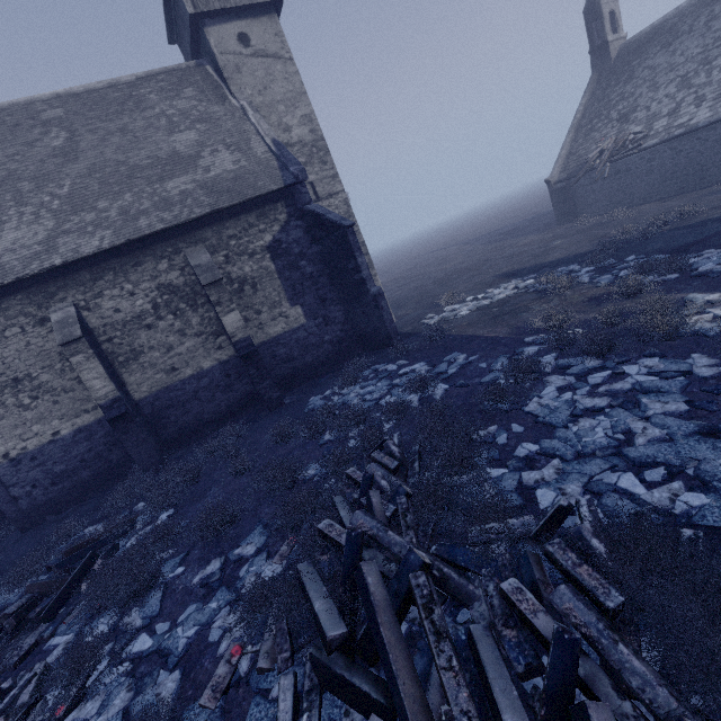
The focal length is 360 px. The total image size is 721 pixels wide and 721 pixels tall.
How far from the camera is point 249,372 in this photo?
12281mm

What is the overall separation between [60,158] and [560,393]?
1685 centimetres

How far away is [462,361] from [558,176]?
71.4ft

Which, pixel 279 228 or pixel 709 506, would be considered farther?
pixel 279 228

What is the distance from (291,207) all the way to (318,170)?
12.4 feet

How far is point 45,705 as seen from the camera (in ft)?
15.6

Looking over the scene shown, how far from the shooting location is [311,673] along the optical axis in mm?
3721

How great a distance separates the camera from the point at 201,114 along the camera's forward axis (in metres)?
13.8

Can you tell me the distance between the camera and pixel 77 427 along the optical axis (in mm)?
11656

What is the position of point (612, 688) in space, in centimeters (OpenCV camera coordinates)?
(183, 238, 261)

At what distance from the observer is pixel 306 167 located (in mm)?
15664

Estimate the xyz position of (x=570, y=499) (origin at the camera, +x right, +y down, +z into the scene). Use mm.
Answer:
(2604, 1725, 4469)

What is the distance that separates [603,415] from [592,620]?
11.9 feet

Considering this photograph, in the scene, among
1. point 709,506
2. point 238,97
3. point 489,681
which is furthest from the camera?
point 238,97

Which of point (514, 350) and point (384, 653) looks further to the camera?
point (514, 350)

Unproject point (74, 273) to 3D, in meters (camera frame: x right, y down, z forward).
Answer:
(-8.84, -2.70, 11.16)

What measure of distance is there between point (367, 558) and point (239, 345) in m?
9.27

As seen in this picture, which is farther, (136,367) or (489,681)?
(136,367)

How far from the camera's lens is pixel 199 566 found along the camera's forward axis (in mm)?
6340

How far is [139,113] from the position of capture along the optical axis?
530 inches

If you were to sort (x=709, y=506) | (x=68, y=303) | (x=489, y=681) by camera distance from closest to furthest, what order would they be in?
(x=489, y=681) < (x=709, y=506) < (x=68, y=303)

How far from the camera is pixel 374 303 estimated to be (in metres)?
13.7

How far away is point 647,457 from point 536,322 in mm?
5604
